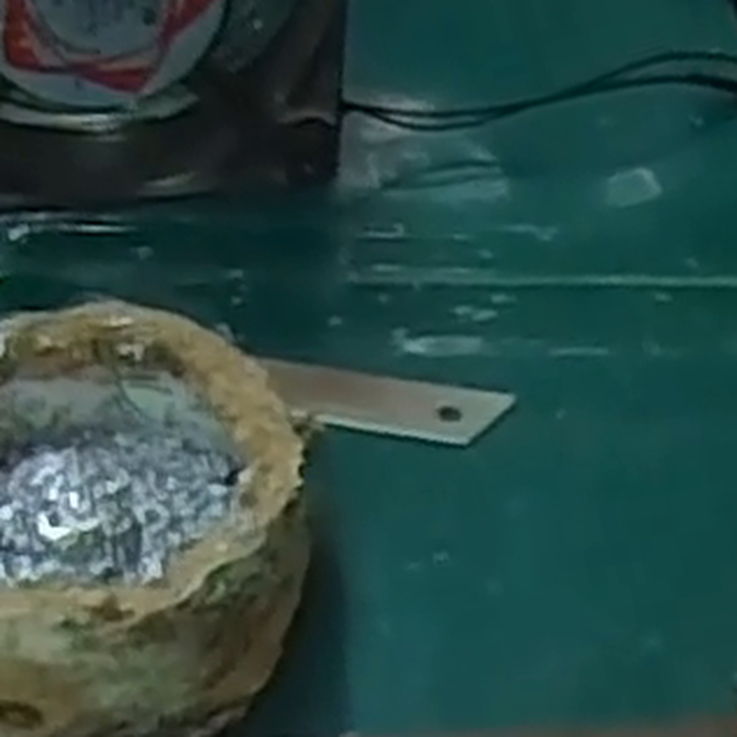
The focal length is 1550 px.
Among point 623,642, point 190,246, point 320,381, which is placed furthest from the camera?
point 190,246

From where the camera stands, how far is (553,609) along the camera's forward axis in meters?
0.311

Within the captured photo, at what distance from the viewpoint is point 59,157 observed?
1.353 ft

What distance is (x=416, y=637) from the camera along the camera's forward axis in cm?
30.5

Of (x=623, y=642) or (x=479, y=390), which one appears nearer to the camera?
(x=623, y=642)

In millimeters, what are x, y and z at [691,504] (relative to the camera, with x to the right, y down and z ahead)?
(69, 29, 331)

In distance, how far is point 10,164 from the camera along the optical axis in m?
0.402

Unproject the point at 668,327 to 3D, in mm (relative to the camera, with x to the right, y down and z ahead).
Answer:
(72, -10, 373)

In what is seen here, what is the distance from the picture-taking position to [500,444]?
13.52 inches

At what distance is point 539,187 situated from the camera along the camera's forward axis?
0.419 m

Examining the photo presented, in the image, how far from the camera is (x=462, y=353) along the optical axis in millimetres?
364

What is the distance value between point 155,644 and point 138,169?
0.176 m

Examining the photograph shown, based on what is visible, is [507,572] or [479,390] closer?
[507,572]

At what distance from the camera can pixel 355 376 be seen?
0.354 m

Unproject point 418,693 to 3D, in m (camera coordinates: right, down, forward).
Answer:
(0.010, 0.062, 0.296)

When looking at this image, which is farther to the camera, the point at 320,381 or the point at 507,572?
the point at 320,381

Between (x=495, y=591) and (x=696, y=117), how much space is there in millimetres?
188

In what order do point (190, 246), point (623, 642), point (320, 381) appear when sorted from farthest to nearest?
point (190, 246)
point (320, 381)
point (623, 642)

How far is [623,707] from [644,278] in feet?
0.421

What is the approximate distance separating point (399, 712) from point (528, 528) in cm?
5.3

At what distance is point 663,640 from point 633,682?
0.035 ft

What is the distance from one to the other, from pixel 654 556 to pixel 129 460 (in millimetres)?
110

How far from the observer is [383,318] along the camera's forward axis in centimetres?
37.2
